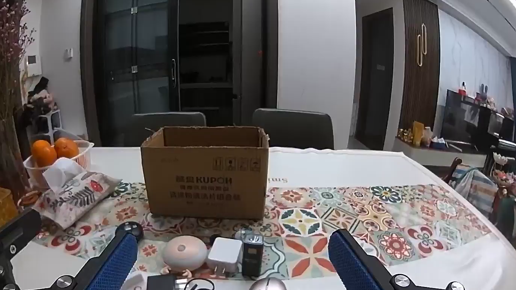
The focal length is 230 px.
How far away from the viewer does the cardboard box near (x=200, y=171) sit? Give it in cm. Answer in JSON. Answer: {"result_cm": 41.0}
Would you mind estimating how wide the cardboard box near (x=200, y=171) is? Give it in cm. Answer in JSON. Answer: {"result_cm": 23.0}
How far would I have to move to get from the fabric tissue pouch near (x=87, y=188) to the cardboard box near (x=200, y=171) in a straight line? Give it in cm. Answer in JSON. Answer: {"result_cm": 27.8}
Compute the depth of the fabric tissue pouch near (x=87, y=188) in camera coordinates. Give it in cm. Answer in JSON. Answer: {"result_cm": 45.2}
